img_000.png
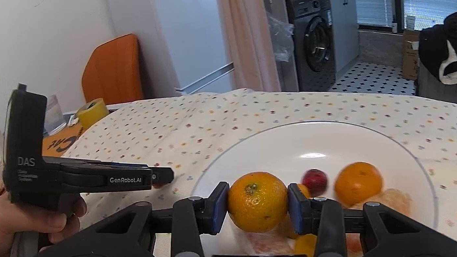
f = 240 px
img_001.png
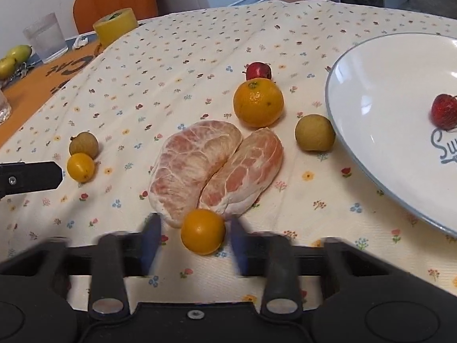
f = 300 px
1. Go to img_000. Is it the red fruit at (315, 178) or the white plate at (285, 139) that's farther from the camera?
The white plate
